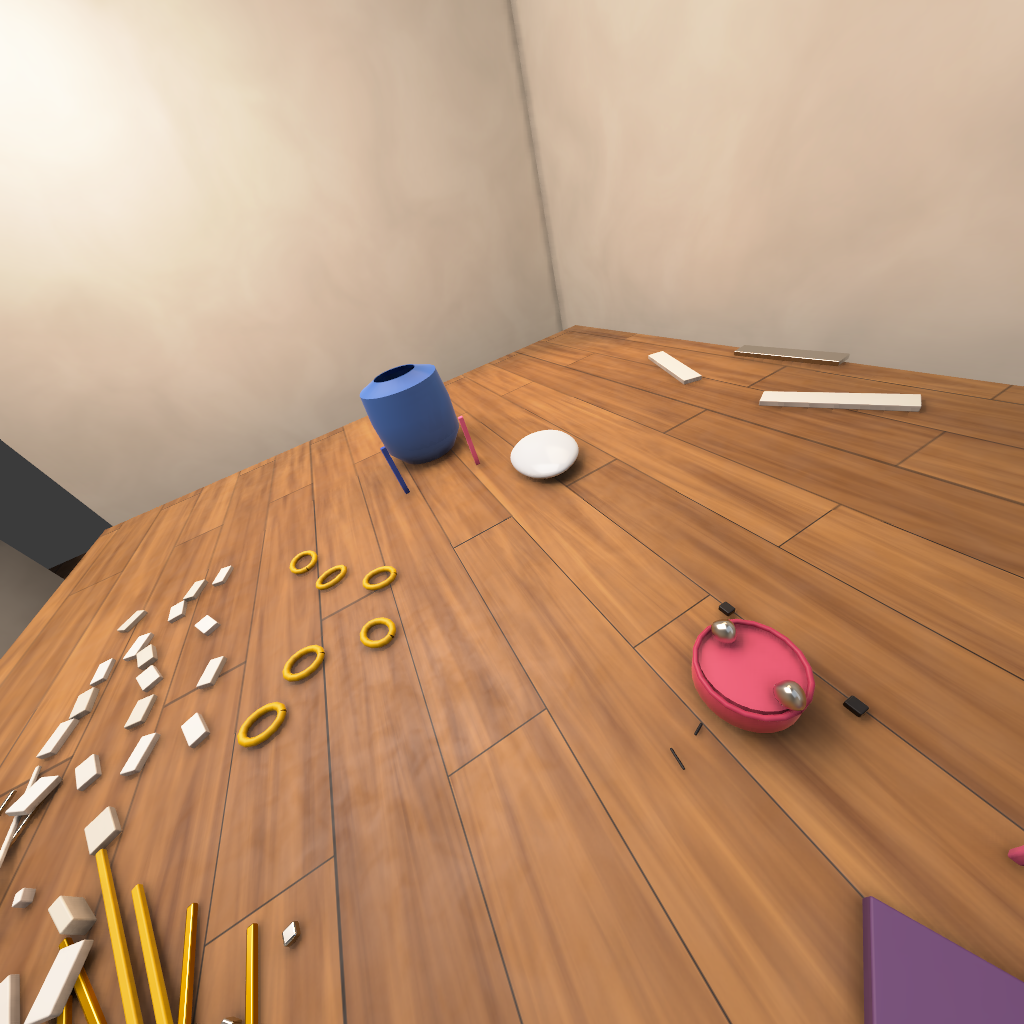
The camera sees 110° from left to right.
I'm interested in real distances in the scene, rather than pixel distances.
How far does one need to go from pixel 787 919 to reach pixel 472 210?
2.238 m

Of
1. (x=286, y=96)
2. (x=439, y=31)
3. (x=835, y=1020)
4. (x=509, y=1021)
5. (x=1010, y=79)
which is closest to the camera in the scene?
(x=835, y=1020)

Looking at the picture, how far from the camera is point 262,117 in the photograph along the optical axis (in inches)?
49.71

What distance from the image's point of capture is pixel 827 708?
385mm

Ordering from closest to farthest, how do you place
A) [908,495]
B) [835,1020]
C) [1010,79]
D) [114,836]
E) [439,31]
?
[835,1020] → [114,836] → [908,495] → [1010,79] → [439,31]

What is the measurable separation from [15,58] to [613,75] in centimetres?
175.7

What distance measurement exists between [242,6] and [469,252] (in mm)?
948

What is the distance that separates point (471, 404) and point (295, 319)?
941 millimetres

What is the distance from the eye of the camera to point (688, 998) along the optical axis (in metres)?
0.274

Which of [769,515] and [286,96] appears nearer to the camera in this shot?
[769,515]

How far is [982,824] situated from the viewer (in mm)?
300

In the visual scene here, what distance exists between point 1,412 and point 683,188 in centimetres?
252.6

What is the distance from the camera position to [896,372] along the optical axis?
0.802 m

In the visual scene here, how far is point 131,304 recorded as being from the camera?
4.374ft

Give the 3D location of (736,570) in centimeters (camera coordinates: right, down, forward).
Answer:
(33.4, 8.7, 53.6)

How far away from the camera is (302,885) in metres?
0.386

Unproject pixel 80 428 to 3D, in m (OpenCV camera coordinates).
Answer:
(-1.712, -0.331, 1.428)

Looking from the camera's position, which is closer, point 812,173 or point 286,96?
point 812,173

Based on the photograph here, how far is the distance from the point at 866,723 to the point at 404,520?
816mm

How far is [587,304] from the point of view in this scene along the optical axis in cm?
184.3

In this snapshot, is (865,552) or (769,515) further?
(769,515)

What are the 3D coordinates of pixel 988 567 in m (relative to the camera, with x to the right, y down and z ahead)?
(0.595, 0.069, 0.449)

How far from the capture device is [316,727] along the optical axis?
51.9 cm
